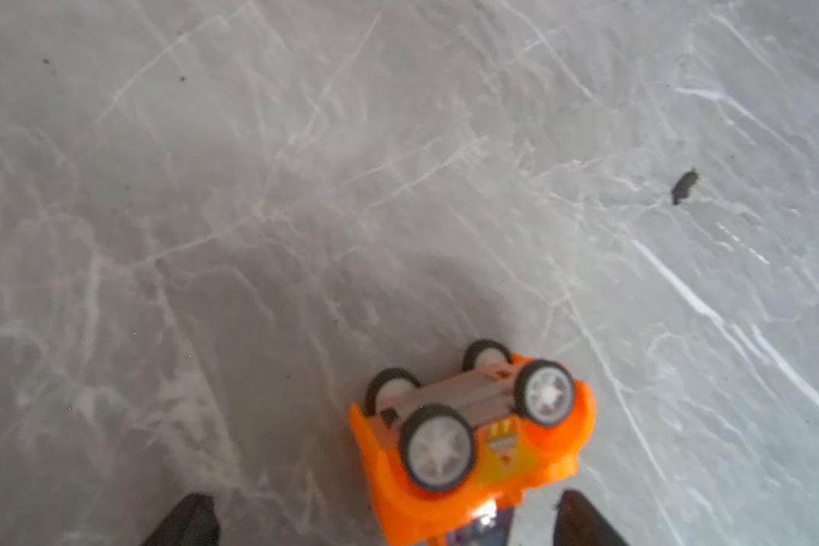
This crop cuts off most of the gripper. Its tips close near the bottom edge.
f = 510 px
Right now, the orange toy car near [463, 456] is 2 cm from the gripper tips.
